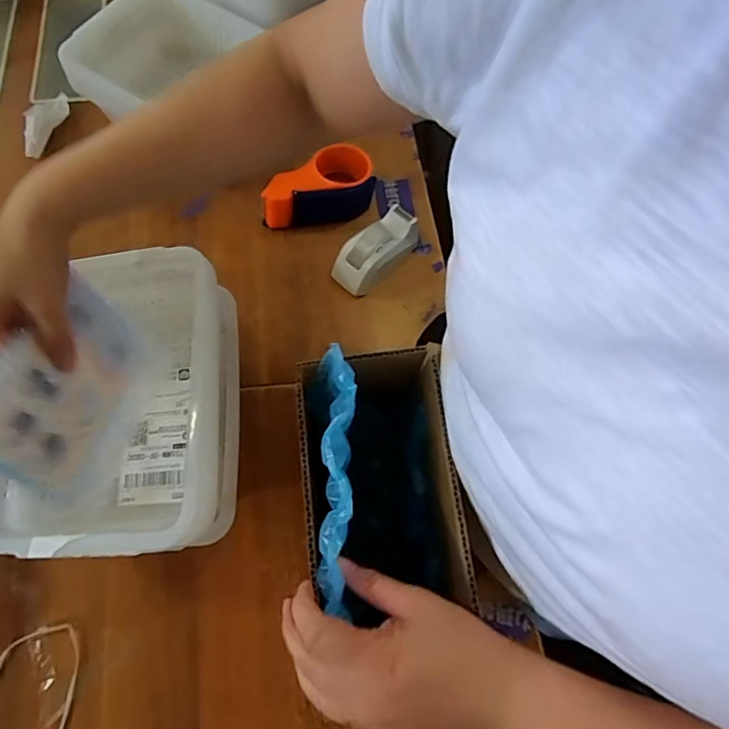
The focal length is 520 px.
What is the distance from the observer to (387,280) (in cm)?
66.5

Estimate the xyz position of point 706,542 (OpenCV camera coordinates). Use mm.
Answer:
(105, 55, 191)

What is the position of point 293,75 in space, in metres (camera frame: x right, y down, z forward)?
(-0.048, -0.190, 0.318)

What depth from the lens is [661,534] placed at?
201 mm

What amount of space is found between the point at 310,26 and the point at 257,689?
550 mm

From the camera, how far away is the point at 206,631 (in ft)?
1.65

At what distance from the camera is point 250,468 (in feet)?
1.84

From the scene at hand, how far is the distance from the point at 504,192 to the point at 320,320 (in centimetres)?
40.8

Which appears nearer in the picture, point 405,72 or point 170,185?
point 405,72

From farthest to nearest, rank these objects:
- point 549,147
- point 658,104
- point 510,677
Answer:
point 510,677
point 549,147
point 658,104

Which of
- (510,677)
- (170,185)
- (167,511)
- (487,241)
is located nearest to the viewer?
(487,241)

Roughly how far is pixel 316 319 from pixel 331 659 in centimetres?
40.0

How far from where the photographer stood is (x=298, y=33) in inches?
11.84

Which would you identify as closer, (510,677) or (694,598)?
(694,598)

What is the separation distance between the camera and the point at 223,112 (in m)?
0.32

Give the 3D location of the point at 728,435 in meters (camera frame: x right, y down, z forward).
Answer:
(0.108, 0.020, 0.183)

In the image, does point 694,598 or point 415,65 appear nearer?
point 694,598

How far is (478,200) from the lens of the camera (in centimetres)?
26.4

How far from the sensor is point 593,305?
20.6 centimetres

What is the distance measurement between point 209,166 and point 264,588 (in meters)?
0.41

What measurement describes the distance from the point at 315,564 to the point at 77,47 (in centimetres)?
67.4

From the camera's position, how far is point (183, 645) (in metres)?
0.49

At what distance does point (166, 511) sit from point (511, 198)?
390 mm
